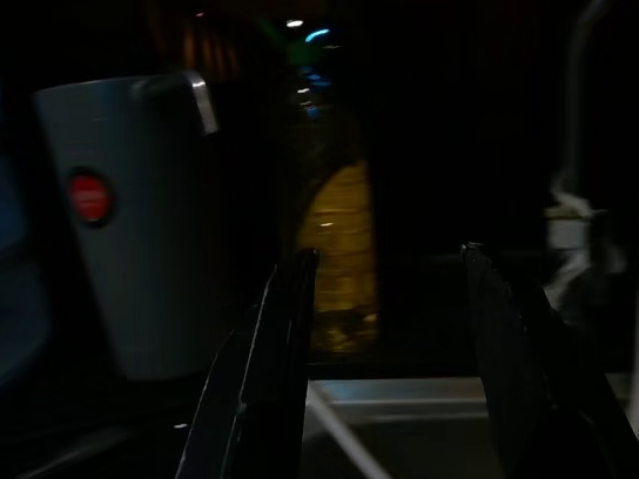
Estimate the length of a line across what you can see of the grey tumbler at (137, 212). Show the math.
Physical size ≈ 23.6 cm
Edge pixels: (118, 78), (161, 379)
Apparent size = √((161 - 118)² + (379 - 78)²) = 304 px
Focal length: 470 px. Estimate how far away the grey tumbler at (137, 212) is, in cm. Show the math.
Distance from the camera = focal length · physical size / apparent size = 470 · 23.6 / 304 = 36.5 cm
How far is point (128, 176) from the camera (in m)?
0.34
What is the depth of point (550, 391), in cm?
6.5
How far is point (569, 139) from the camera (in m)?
0.37
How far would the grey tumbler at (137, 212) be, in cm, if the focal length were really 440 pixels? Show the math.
Distance from the camera = focal length · physical size / apparent size = 440 · 23.6 / 304 = 34.2 cm
